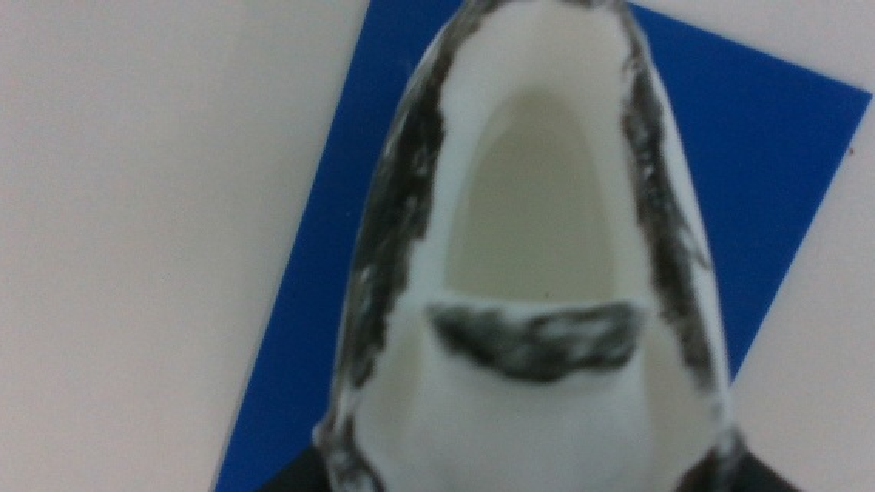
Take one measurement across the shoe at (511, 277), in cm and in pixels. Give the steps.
Actual size ≈ 8.1 cm
Opposite edges: (351, 277), (713, 277)
Size in pixels = 713 - 351 = 362 px
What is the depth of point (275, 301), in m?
0.171
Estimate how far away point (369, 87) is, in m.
0.158
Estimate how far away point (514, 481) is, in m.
0.082
